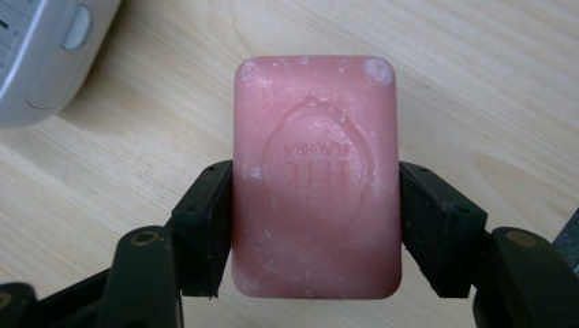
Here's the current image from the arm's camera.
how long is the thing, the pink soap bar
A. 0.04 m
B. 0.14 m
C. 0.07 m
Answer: C
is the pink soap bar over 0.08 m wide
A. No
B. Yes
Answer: A
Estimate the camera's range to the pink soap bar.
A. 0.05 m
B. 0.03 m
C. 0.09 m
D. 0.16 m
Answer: C
